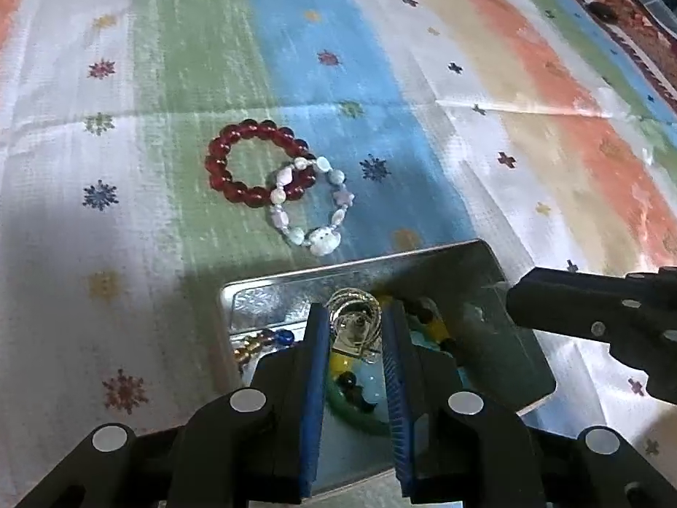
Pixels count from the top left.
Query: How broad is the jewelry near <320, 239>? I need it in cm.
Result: Looks like 5.2 centimeters.
